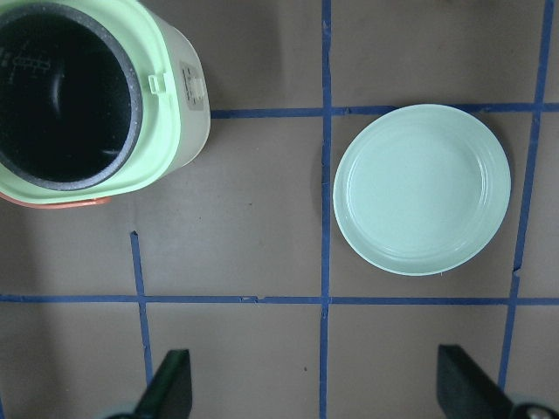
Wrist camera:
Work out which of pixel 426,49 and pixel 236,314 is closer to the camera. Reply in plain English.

Pixel 426,49 is nearer.

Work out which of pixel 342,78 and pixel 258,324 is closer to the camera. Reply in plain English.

Pixel 342,78 is nearer.

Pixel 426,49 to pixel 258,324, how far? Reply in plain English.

I get 39.7 centimeters.

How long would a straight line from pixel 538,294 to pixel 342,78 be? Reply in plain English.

36.6 centimeters or so.

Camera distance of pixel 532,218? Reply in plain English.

Depth: 48.7 centimeters.

